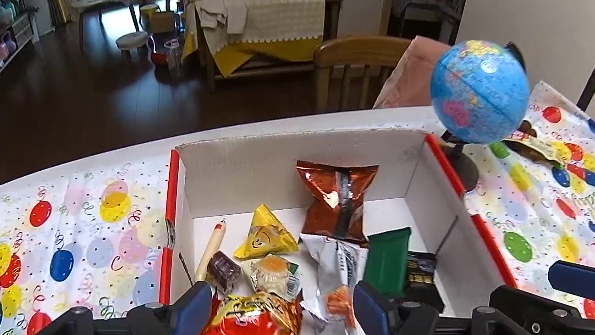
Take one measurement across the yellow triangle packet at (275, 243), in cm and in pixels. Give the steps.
True span ≈ 5.3 cm
Endpoints: (248, 230), (293, 252)
Span in pixels = sqrt((293 - 248)^2 + (252 - 230)^2) = 50 px
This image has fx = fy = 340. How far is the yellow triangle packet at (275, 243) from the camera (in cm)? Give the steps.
Depth = focal length * true span / span in pixels = 340 * 5.3 / 50 = 36.0 cm
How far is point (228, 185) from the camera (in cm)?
38.0
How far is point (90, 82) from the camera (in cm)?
223.2
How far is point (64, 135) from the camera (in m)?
1.794
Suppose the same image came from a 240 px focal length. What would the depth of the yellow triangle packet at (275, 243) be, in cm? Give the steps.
Depth = focal length * true span / span in pixels = 240 * 5.3 / 50 = 25.4 cm
